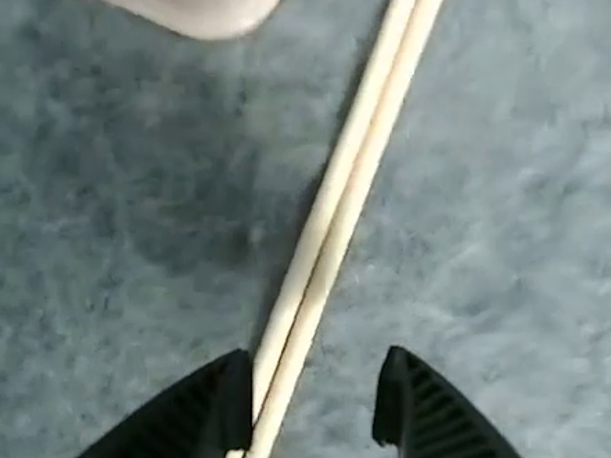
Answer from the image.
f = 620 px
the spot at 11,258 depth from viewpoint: 16.1 cm
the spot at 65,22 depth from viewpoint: 15.8 cm
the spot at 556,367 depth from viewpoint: 15.0 cm
